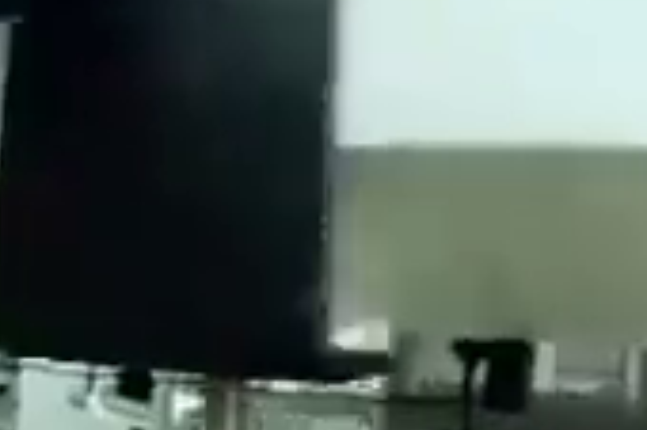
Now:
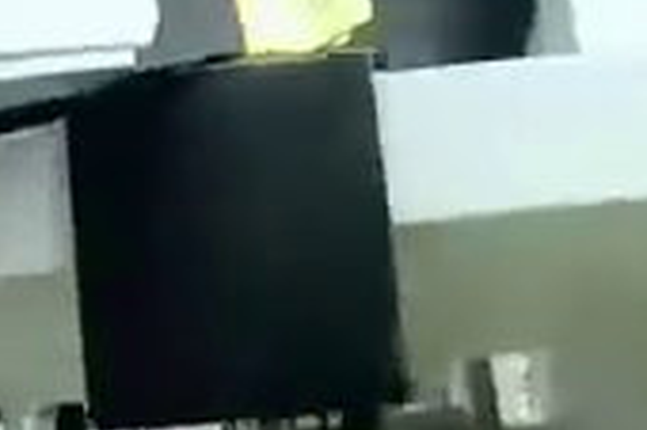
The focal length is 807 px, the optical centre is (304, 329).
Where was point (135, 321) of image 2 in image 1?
[43, 230]
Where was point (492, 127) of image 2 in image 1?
[483, 30]
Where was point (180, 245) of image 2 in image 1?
[98, 148]
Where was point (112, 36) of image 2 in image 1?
out of view
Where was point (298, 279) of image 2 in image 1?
[210, 200]
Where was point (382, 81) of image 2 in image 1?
out of view
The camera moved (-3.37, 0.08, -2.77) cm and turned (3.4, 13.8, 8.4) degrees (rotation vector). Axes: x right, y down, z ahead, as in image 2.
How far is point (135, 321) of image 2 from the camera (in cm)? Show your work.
Match in image 1: (43, 230)
Lens distortion: too large to triangulate
Depth ~ 11.9 cm
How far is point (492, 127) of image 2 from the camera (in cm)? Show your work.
Match in image 1: (483, 30)
Lens distortion: too large to triangulate
Depth ~ 11.6 cm
